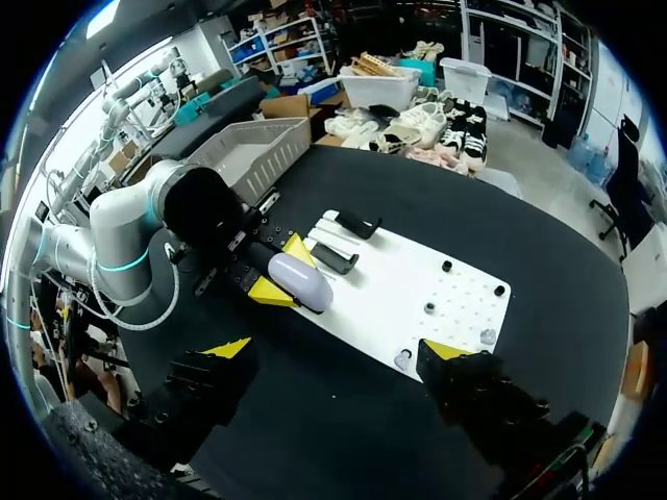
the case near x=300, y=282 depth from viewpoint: 5.8 inches
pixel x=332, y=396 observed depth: 8.8 inches
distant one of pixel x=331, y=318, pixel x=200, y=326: pixel x=200, y=326
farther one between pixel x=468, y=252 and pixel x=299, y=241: pixel x=468, y=252
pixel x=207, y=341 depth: 11.3 inches
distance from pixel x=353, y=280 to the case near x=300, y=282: 5.5 inches
